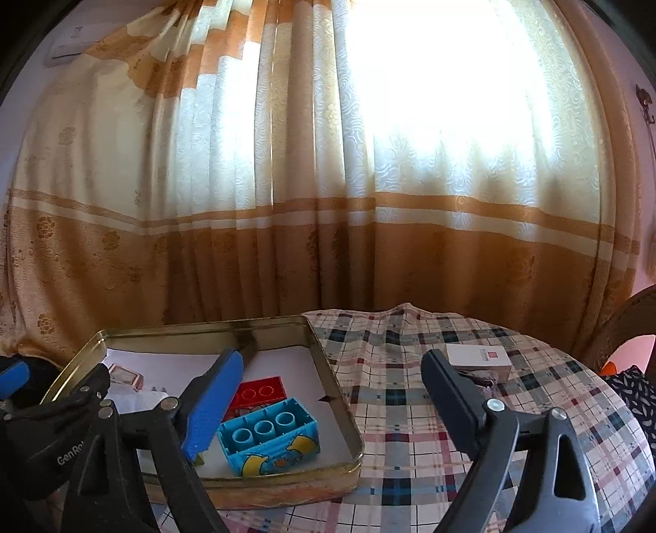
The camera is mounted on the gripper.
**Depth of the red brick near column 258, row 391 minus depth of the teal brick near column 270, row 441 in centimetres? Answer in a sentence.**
Taking the teal brick near column 270, row 441 as the reference, the red brick near column 258, row 391 is farther away by 7.4 cm.

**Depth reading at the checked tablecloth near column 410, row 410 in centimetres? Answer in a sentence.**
From the lens, the checked tablecloth near column 410, row 410 is about 21.1 cm away.

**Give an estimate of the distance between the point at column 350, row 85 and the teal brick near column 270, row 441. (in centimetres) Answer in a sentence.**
The vector from the point at column 350, row 85 to the teal brick near column 270, row 441 has a length of 66.7 cm.

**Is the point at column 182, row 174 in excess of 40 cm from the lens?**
yes

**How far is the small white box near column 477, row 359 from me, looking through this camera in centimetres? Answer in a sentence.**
The small white box near column 477, row 359 has a depth from the camera of 23.2 cm.

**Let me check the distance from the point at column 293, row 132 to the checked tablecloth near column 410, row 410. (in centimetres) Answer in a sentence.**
The point at column 293, row 132 and the checked tablecloth near column 410, row 410 are 62.3 cm apart.

